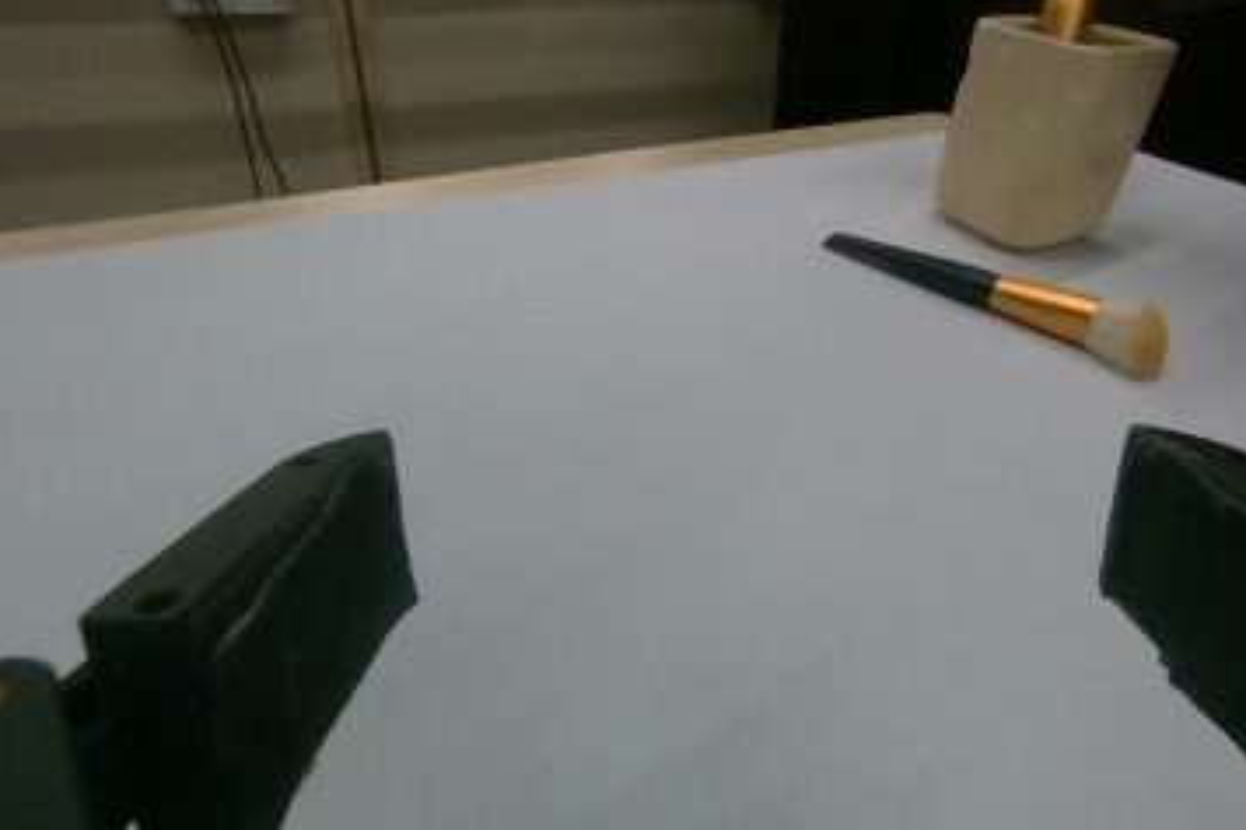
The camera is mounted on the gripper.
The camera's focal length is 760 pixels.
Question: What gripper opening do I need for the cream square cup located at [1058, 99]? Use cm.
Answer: 9.8 cm

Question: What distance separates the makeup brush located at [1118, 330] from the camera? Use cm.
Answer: 32.2 cm

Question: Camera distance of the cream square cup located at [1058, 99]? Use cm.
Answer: 37.3 cm

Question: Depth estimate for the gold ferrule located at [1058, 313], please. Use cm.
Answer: 34.0 cm

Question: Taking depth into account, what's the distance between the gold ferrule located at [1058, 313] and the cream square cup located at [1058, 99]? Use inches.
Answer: 4.6 in

